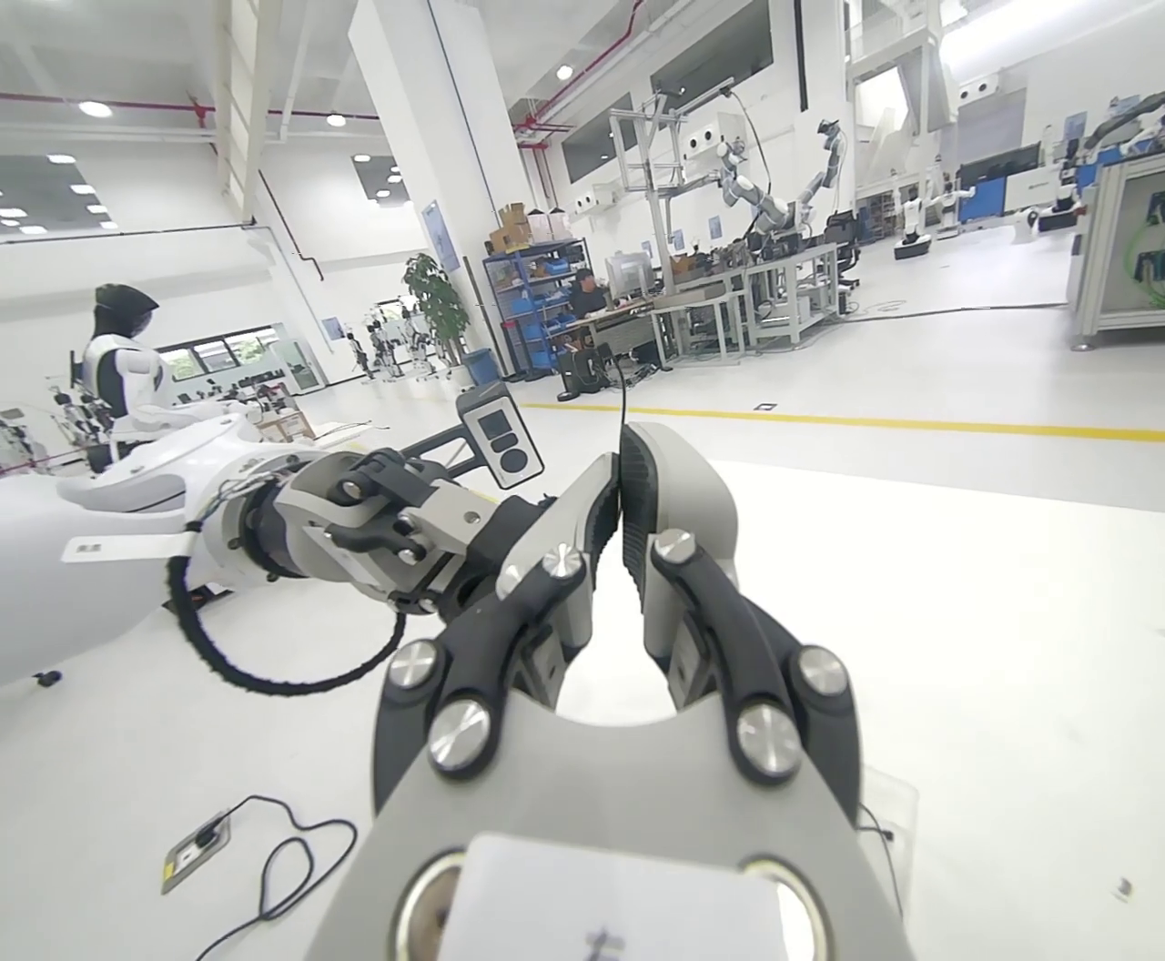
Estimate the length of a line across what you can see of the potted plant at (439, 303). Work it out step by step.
Physical size ~ 123.5 cm
Opposite edges: (413, 257), (461, 342)
Apparent size = sqrt((461 - 413)**2 + (342 - 257)**2) = 98 px
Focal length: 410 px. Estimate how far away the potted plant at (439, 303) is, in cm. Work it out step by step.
Depth = focal length * physical size / apparent size = 410 * 123.5 / 98 = 516.7 cm
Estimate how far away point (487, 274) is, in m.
5.130
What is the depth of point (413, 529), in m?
0.156
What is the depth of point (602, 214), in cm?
591.3
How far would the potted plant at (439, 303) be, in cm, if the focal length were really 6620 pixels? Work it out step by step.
Depth = focal length * physical size / apparent size = 6620 * 123.5 / 98 = 8342.6 cm
